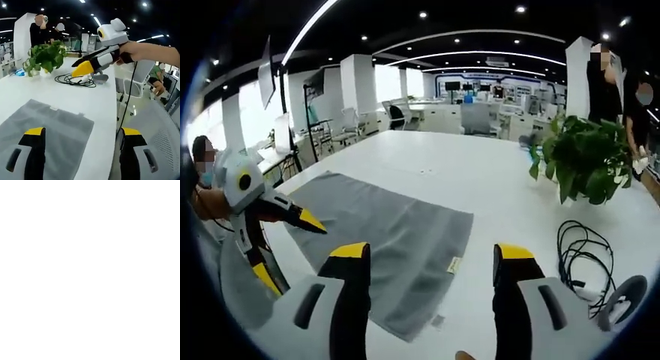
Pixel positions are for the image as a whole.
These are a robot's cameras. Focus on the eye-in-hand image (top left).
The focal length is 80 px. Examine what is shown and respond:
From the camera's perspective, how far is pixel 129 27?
3421 millimetres

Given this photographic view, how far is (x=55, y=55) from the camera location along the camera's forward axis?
0.535 meters

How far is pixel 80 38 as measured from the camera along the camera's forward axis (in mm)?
1734

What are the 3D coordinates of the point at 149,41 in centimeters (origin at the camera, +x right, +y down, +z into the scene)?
(363.5, -293.2, 347.0)

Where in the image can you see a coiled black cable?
[75, 79]

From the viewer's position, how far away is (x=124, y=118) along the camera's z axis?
1.340 metres

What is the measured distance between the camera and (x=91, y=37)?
546.1 centimetres

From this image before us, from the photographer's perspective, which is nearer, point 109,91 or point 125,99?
point 109,91

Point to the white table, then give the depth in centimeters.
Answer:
(97, 101), 42.2 centimeters

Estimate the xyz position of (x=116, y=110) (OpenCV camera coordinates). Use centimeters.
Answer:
(12.3, 9.6, 37.2)

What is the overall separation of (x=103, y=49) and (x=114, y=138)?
291 mm

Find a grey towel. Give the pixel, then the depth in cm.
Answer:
(57,125), 26.3 cm

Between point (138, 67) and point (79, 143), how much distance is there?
1532mm

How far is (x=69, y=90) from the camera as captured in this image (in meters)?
0.487

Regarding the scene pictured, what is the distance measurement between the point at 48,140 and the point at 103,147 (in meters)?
0.171

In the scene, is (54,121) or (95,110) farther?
(95,110)

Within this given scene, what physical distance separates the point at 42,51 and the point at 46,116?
45.4cm

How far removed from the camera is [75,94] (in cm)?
46.0

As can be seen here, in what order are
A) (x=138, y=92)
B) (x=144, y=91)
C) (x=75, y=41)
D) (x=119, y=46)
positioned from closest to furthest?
(x=119, y=46)
(x=138, y=92)
(x=75, y=41)
(x=144, y=91)

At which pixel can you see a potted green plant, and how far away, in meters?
(43, 57), 0.503 meters

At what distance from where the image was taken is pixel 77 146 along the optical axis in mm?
206
